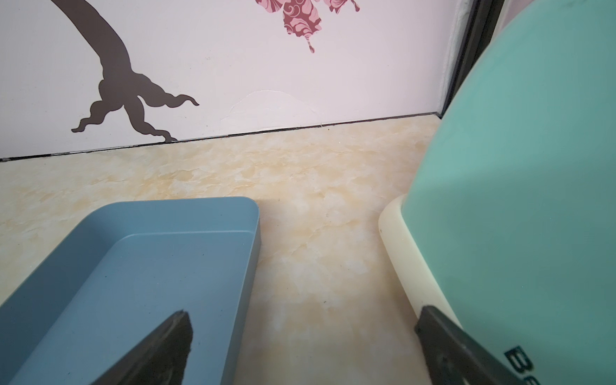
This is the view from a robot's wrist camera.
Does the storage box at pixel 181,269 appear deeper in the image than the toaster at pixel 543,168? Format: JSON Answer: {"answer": true}
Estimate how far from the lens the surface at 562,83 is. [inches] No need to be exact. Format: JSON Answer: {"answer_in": 3}
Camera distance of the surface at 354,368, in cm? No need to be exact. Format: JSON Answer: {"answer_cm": 17}
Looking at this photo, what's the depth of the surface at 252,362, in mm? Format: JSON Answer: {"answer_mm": 175}
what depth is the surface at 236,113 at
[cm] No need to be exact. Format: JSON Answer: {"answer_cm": 46}
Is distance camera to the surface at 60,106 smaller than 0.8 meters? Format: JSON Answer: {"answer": true}
